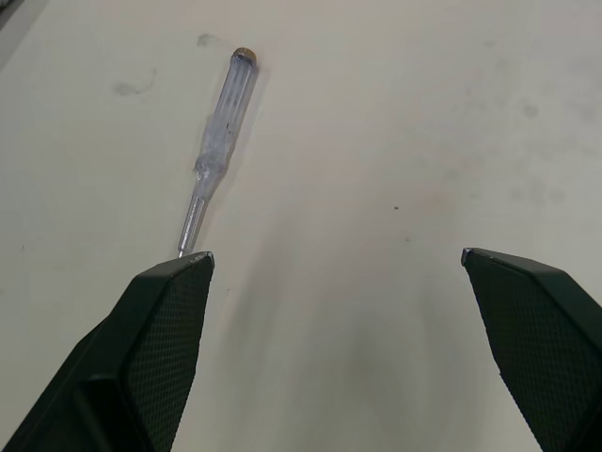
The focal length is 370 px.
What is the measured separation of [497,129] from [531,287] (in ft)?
0.37

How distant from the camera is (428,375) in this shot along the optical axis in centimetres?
11.6

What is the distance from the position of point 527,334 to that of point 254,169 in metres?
0.13

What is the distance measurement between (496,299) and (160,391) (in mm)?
75

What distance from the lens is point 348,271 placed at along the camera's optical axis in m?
0.15

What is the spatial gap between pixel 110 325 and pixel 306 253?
0.324 feet

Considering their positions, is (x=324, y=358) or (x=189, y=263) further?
(x=324, y=358)

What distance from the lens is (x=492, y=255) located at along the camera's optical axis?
0.09 metres

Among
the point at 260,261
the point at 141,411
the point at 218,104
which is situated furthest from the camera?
the point at 218,104

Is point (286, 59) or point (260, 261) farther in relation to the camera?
point (286, 59)

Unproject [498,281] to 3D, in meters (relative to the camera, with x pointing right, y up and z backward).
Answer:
(0.045, -0.012, -0.085)

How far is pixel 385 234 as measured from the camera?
0.497 feet

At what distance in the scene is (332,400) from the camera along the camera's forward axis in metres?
0.13

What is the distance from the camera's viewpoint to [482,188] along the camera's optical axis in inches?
6.07

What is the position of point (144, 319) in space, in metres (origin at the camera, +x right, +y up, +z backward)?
(-0.027, -0.016, -0.063)

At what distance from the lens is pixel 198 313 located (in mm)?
90

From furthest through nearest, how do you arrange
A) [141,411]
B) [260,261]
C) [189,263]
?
[260,261] > [189,263] > [141,411]

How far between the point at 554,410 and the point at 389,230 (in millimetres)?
92

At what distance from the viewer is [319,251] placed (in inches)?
6.07

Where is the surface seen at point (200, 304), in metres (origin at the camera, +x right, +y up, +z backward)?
(-0.025, -0.019, -0.092)

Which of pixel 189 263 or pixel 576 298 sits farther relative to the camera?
pixel 189 263

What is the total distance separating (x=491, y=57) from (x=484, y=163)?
0.06 m

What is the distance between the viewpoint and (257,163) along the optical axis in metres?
0.17
